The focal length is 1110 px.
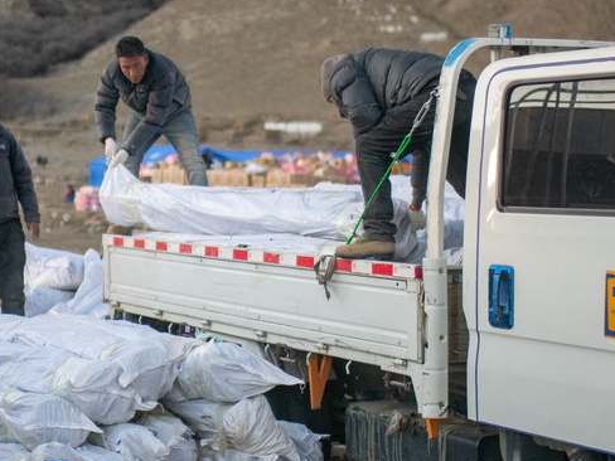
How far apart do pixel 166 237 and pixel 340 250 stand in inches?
70.2

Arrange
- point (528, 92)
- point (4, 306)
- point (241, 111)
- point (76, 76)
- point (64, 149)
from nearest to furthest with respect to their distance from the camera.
point (528, 92)
point (4, 306)
point (64, 149)
point (241, 111)
point (76, 76)

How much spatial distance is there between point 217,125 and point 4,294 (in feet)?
86.2

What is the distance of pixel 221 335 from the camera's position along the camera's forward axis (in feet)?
20.5

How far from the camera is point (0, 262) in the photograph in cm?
798

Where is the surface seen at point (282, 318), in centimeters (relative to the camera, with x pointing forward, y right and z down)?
(572, -13, 45)

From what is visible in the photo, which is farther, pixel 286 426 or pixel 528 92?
pixel 286 426

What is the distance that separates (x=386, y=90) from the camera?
574 cm

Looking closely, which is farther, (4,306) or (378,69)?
(4,306)

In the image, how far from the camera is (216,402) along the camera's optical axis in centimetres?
536

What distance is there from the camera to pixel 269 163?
70.5 feet

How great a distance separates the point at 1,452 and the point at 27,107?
35258mm

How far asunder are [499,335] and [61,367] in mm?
2038

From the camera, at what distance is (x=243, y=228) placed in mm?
6595

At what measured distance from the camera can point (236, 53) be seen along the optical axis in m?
42.9

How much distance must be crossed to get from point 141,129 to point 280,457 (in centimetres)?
342

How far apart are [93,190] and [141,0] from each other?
4192cm

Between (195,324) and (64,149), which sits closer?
(195,324)

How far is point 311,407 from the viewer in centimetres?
592

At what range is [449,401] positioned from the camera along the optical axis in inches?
201

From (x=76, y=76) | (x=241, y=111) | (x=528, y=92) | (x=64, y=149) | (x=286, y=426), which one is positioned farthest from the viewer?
(x=76, y=76)

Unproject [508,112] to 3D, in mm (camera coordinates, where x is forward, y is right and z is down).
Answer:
(4771, 841, -496)

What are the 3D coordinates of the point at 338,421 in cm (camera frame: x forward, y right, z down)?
(627, 17, 107)
